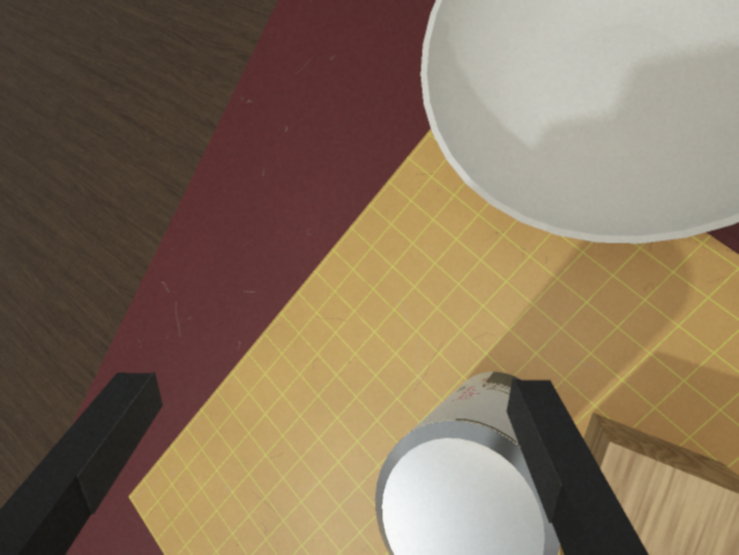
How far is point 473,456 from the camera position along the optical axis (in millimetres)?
123

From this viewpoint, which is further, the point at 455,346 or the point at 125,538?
the point at 125,538

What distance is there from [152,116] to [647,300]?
5.170 ft

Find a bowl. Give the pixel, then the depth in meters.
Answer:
(590,111), 0.240 meters

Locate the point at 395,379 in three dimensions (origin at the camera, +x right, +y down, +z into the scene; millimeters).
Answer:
(16, 63, 271)

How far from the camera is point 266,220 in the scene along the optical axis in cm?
31.8

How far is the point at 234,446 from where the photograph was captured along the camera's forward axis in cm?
30.8

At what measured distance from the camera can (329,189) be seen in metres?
0.301

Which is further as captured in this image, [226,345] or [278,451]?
[226,345]

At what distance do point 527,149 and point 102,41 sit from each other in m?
1.836

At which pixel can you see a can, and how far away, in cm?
[463,481], 12.4 cm

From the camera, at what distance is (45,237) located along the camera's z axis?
1.577m

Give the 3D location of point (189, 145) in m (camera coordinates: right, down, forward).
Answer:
(-0.561, -0.413, 1.370)

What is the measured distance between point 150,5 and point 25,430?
1.524 metres

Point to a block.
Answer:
[667,490]

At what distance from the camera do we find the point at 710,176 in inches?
8.12

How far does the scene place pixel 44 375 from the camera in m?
1.519

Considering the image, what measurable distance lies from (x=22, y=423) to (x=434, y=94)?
75.22 inches

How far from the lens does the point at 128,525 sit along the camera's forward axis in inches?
13.36
